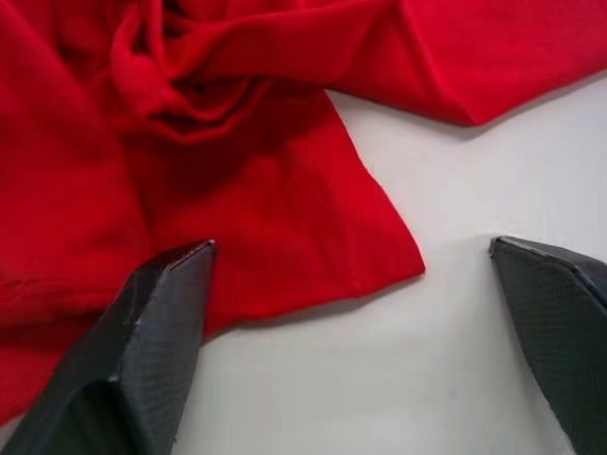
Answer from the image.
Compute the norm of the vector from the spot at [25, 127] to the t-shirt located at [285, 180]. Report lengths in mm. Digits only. 62
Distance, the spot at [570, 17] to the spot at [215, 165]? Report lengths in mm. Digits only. 121
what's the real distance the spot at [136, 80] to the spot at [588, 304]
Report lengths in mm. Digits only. 98
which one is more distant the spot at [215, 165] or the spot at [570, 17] spot at [570, 17]
